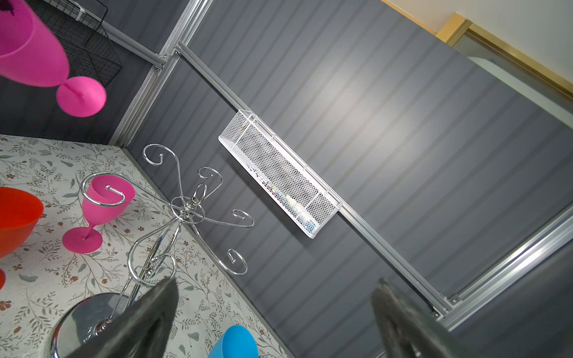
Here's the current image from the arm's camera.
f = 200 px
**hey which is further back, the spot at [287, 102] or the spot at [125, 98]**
the spot at [125, 98]

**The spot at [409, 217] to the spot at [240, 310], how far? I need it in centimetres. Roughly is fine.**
58 cm

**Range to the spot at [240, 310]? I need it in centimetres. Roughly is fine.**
65 cm

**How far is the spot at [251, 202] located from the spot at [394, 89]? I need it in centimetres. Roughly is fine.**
55 cm

